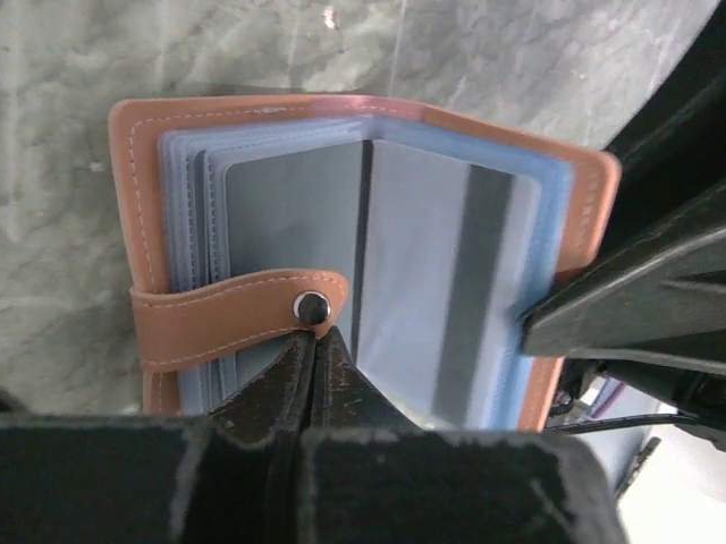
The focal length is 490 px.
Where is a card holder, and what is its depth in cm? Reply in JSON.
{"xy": [404, 125], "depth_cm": 14.1}
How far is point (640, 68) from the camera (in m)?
0.28
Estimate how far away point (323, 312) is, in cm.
13.4
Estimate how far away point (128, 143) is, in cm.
10.6
